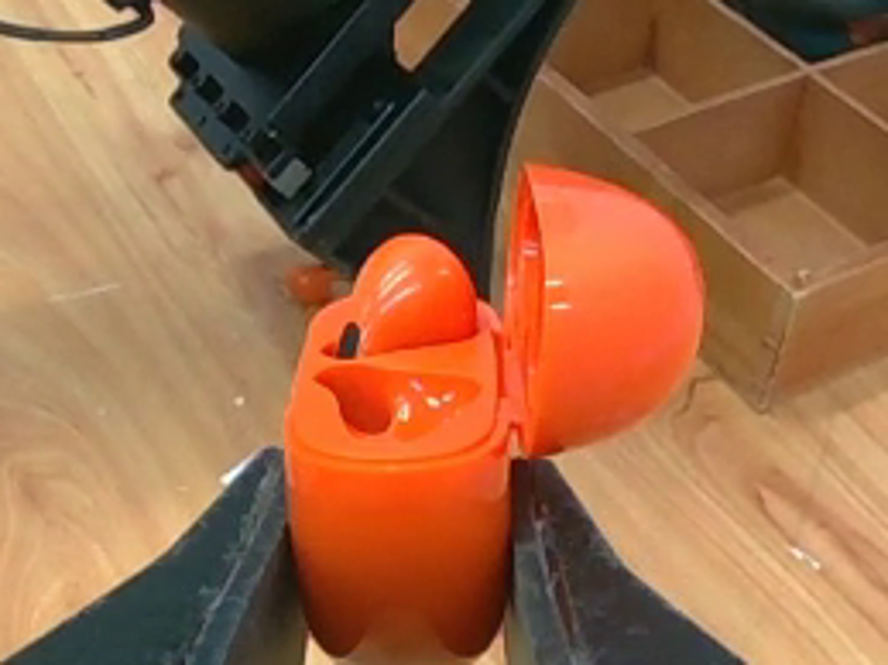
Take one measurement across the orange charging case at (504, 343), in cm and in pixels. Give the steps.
Real span ~ 4.7 cm
Endpoints: (306, 611), (618, 190)
Span in the image = sqrt((618 - 306)**2 + (611 - 190)**2) = 524 px
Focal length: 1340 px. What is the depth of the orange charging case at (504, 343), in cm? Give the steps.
Depth = focal length * real span / span in the image = 1340 * 4.7 / 524 = 12.0 cm
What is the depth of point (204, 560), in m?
0.110
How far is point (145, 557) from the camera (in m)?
0.355
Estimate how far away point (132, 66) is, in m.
0.529
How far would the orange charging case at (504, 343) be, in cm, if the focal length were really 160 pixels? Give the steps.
Depth = focal length * real span / span in the image = 160 * 4.7 / 524 = 1.4 cm
